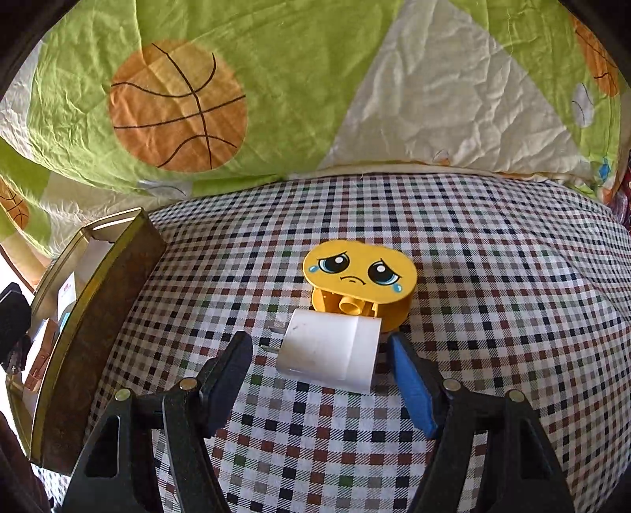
Input: The point at column 119, row 201 is further than the point at column 353, row 253 by how much?
Options: 25.0 cm | 12.6 cm
Output: 12.6 cm
Input: What depth would a depth sensor at the camera report for the point at column 318, row 151?
Options: 21.1 cm | 30.9 cm
Output: 21.1 cm
Input: what is distance between the point at column 340, row 238 and the point at column 119, row 201
Options: 19.1 cm | 33.3 cm
Output: 33.3 cm
